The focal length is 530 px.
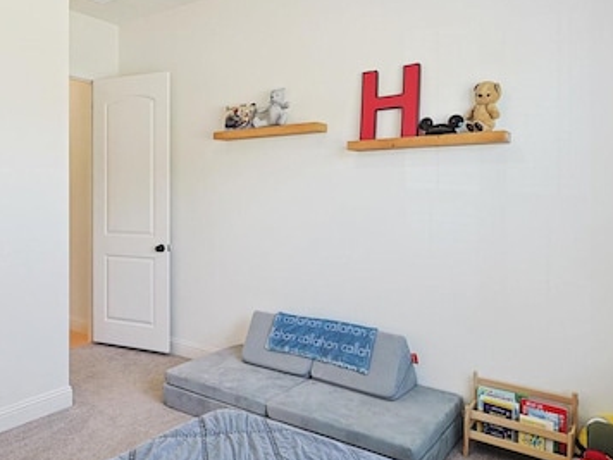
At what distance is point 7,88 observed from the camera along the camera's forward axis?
2683 mm

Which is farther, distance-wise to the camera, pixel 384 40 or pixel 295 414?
pixel 384 40

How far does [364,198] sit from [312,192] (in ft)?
1.21

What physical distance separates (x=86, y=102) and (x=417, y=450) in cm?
422

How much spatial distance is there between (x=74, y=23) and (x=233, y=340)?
2.83 metres

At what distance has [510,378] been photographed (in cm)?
300

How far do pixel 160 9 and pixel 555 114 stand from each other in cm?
296

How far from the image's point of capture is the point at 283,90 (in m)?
3.59

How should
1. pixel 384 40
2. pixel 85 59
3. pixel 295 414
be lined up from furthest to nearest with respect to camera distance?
pixel 85 59 > pixel 384 40 > pixel 295 414

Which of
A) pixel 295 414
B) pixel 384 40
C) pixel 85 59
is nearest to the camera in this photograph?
pixel 295 414

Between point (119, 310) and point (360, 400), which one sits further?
point (119, 310)

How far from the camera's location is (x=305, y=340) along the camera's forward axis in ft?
10.8

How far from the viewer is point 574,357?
2.85 metres

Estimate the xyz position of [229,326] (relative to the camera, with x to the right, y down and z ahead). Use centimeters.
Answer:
(-59, 72, 398)

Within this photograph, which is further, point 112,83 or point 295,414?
point 112,83

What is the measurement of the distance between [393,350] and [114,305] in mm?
2449

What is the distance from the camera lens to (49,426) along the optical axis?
2.87 metres

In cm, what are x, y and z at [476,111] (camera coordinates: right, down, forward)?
(86, -63, 294)

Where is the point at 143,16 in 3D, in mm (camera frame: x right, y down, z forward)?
(-1366, -1792, 4234)

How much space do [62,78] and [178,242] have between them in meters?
1.63

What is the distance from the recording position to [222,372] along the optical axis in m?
3.19

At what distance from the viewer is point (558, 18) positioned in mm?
2783

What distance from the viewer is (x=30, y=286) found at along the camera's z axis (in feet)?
9.51
